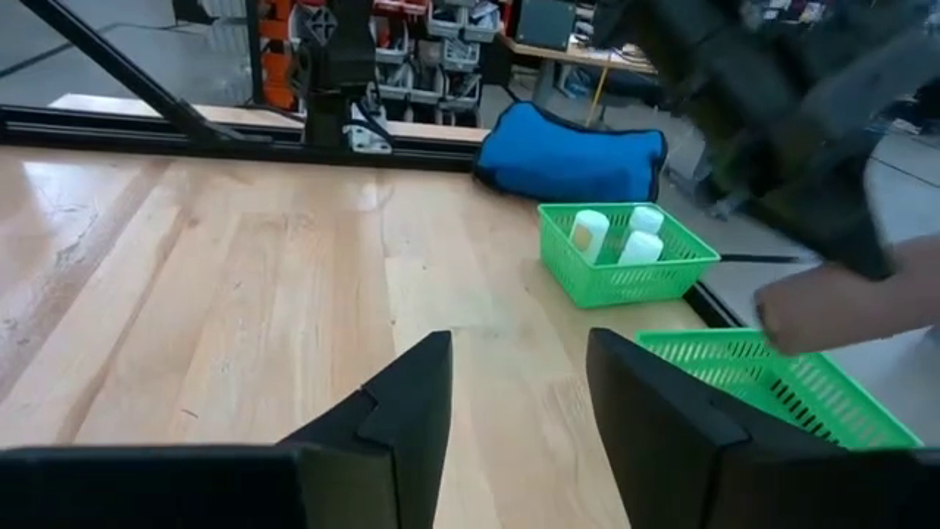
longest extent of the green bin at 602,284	17 centimeters
